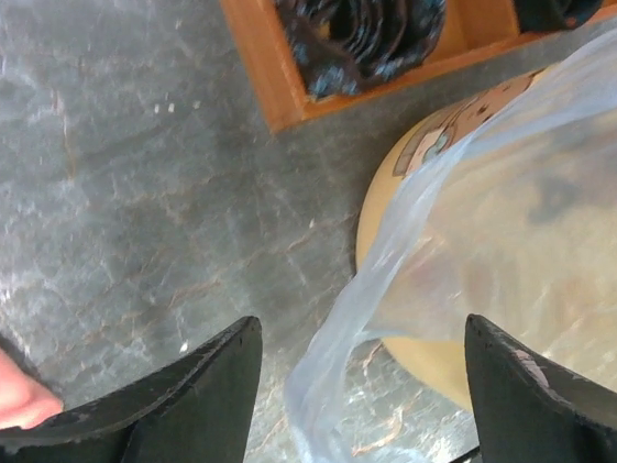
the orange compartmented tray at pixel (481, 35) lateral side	right
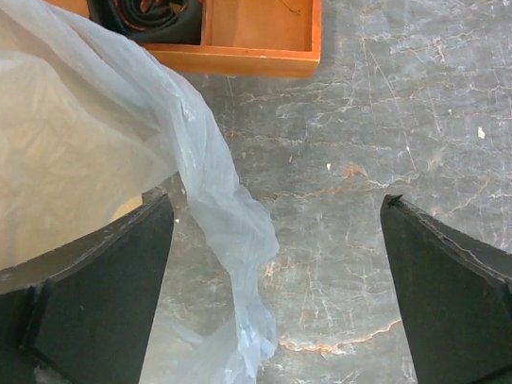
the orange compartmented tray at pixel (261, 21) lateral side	left
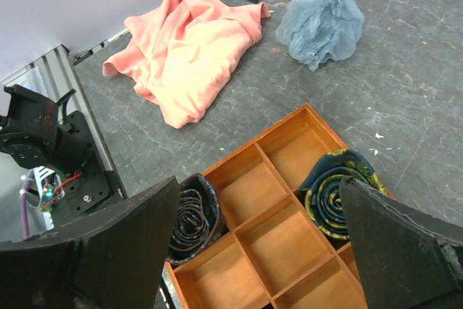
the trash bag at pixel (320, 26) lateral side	right
